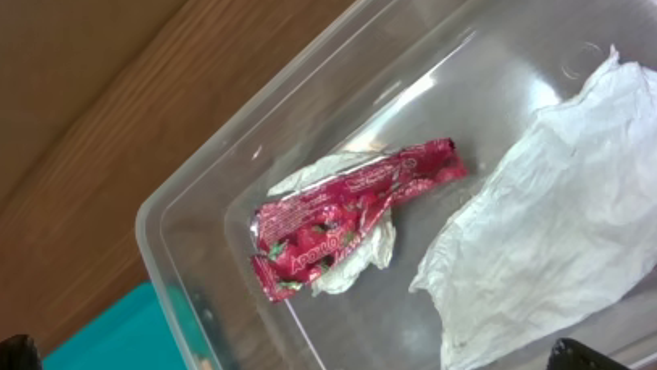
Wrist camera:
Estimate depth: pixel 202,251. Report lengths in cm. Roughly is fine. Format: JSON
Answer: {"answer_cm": 42}
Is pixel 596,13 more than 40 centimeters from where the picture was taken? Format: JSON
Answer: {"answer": false}
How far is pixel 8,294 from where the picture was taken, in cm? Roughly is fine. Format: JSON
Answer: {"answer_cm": 54}
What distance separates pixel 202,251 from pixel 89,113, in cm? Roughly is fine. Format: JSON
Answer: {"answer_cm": 19}
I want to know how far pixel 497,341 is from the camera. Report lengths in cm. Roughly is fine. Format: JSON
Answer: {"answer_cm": 28}
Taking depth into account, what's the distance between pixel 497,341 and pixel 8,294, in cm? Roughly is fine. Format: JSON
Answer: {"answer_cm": 50}
